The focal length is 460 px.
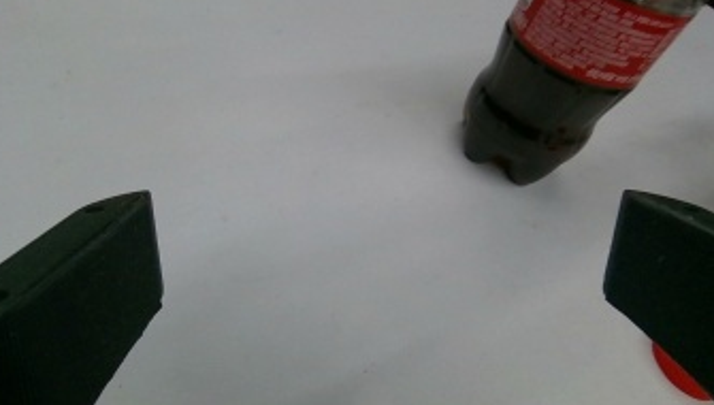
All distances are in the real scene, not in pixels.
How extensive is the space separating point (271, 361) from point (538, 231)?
13.6 cm

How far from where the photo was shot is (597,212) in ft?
0.775

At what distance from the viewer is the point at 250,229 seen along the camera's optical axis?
0.582 ft

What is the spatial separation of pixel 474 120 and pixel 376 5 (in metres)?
0.130

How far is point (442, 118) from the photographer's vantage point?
250mm

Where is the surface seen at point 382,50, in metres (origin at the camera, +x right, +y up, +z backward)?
(0.015, 0.091, -0.275)

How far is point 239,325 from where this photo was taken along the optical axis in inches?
6.07

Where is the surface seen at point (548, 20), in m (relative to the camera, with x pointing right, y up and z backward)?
(0.074, 0.071, -0.179)

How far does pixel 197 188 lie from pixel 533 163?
0.504 feet

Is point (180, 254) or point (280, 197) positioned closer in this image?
point (180, 254)

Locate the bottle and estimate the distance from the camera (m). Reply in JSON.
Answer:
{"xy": [561, 75], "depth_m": 0.188}

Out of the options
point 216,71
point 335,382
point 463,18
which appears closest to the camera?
point 335,382

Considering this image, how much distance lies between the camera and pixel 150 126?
19.5 cm

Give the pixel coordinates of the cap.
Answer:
[683,378]

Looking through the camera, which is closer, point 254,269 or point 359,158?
point 254,269

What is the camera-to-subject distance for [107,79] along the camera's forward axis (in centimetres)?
20.4

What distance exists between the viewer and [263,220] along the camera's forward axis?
182 millimetres

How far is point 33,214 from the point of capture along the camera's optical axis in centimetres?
15.8

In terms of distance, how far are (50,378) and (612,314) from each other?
20.5 centimetres
